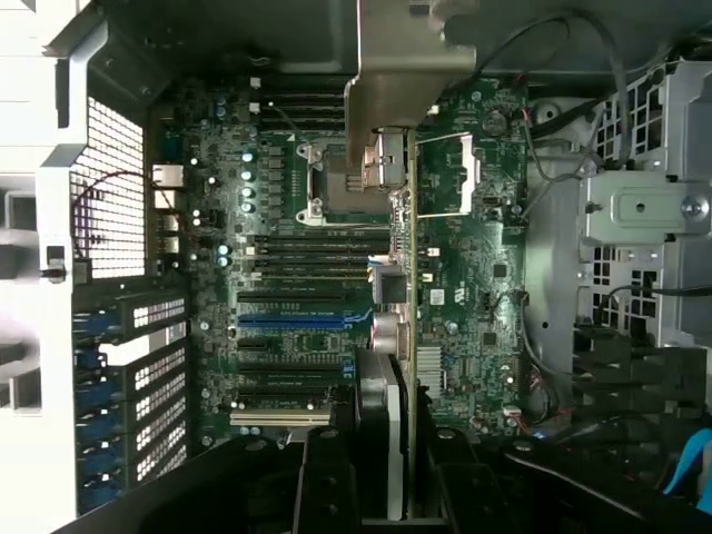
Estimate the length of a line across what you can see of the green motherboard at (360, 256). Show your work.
Physical size ≈ 28.5 cm
Edge pixels: (188, 263), (523, 251)
Size in pixels = √((523 - 188)² + (263 - 251)²) = 335 px
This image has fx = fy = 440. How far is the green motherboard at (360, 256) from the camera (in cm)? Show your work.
Distance = focal length · physical size / size in pixels = 440 · 28.5 / 335 = 37.4 cm
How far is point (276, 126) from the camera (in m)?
0.37
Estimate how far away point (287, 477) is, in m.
0.10
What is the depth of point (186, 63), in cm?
34.7
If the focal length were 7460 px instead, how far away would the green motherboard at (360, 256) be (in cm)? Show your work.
Distance = focal length · physical size / size in pixels = 7460 · 28.5 / 335 = 634.7 cm
